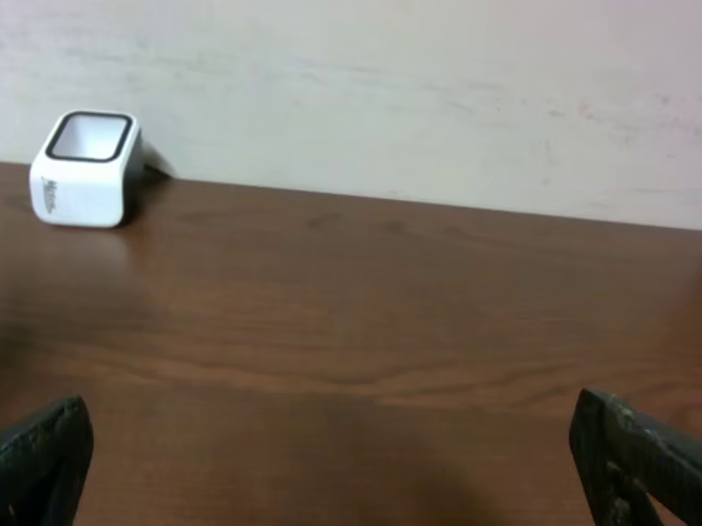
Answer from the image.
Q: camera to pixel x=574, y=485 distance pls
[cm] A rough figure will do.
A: 29 cm
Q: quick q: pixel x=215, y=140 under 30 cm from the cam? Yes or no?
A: no
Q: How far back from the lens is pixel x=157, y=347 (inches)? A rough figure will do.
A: 13 in
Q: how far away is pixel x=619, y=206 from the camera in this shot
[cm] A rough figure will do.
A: 64 cm
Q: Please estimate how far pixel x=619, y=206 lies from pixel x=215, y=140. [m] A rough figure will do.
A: 0.53 m
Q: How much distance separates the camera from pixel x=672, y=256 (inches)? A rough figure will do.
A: 23 in
